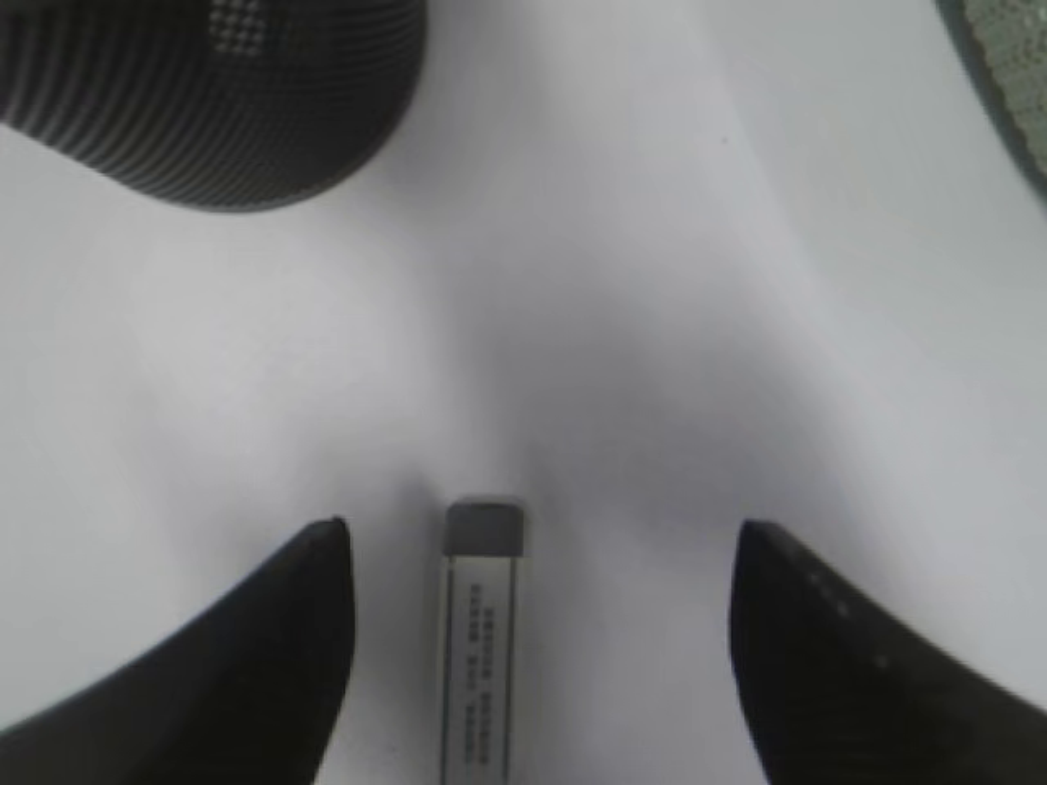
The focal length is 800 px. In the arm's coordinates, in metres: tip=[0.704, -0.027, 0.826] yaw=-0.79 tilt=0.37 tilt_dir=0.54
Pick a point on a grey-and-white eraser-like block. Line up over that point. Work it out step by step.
Grey-and-white eraser-like block: pixel (485, 527)
Where the gripper would land: (521, 543)
Offset right in the image: about -0.007 m
Offset up in the image: about 0.003 m
Image right, in the arm's axes = (cos(yaw), sin(yaw)) = (cos(-0.79), sin(-0.79)) = (0.704, -0.710)
Image up, in the arm's axes = (-sin(yaw), cos(yaw)) = (0.710, 0.704)
Move = offset right * image right + offset up * image up = -0.007 * (0.704, -0.710) + 0.003 * (0.710, 0.704) = (-0.003, 0.007) m
New position = tip + move = (0.704, -0.027) + (-0.003, 0.007) = (0.701, -0.020) m
Distance to move = sqrt((-0.003)^2 + 0.007^2) = 0.008 m
Lined up before the move (within 0.02 m)? 0.008 < 0.02, so yes
